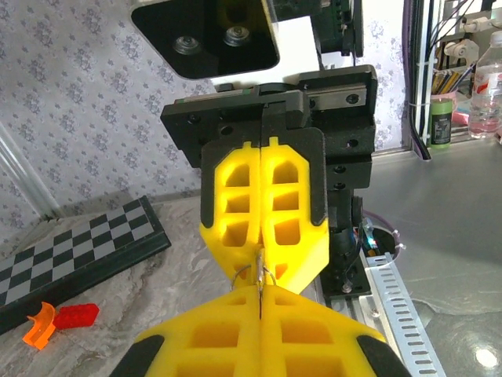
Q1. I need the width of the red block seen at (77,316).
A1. The real-world width of the red block seen at (77,316) is close to 34 mm.

